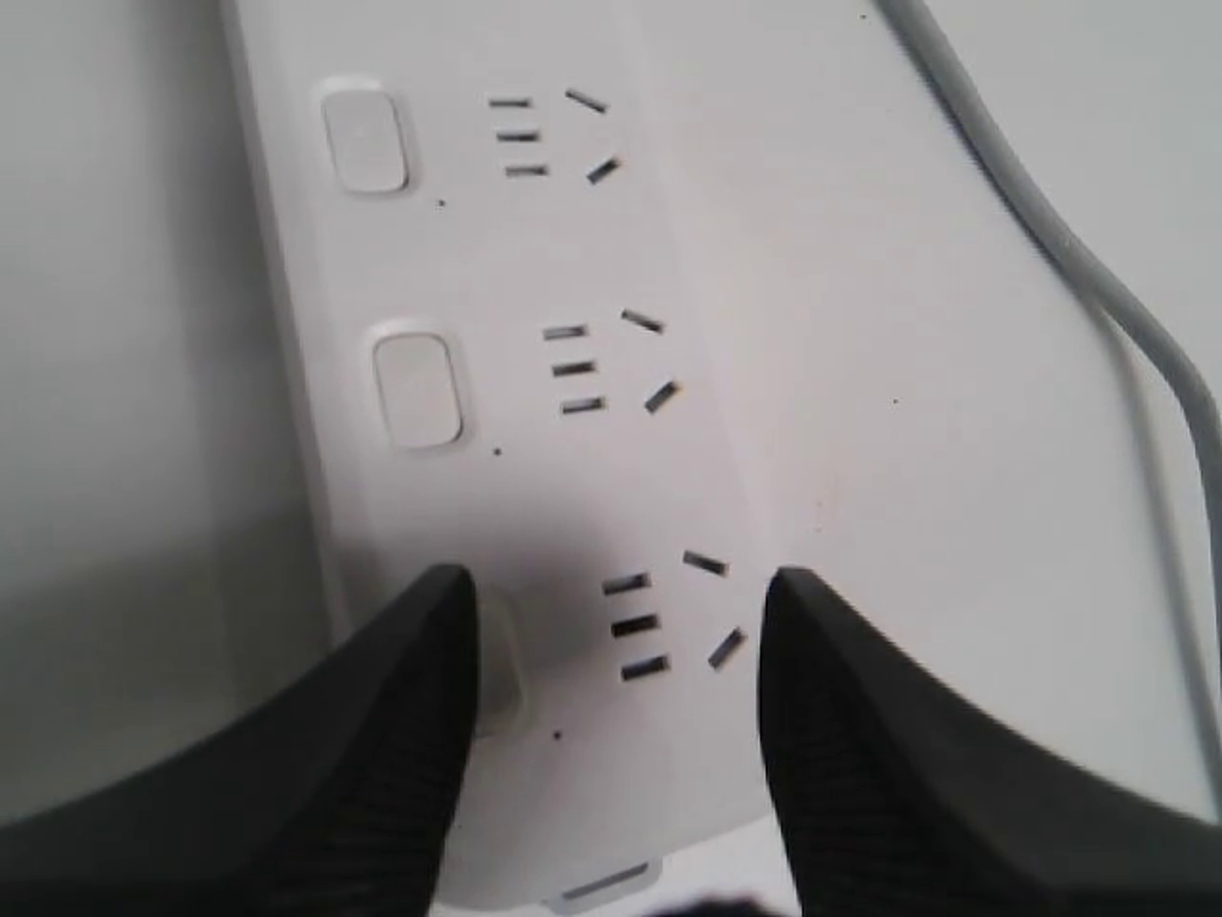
Whats the length of the switch located at [413, 367]
Roughly is fine. Answer: 2 centimetres
I'm curious how wide the switch located at [413, 367] is. Roughly is fine. Answer: 1 centimetre
What distance is the power strip from the camera at? Roughly is fine. Answer: 15 centimetres
